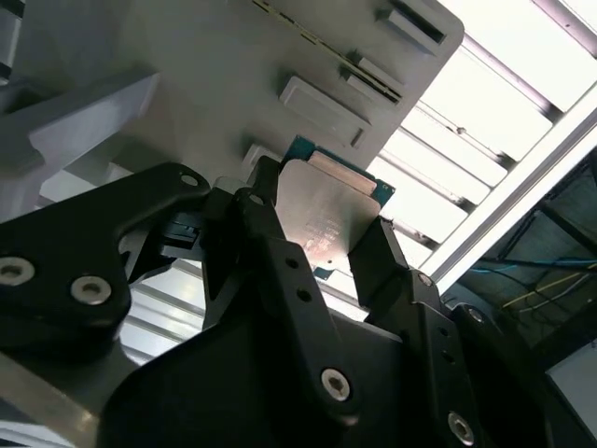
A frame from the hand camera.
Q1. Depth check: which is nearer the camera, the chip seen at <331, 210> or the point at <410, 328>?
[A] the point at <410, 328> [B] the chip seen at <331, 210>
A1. A

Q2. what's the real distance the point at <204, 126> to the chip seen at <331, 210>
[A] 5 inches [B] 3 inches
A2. A

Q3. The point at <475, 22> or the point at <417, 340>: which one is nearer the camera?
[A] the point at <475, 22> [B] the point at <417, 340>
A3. B

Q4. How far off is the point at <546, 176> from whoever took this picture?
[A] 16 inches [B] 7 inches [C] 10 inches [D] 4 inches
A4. C

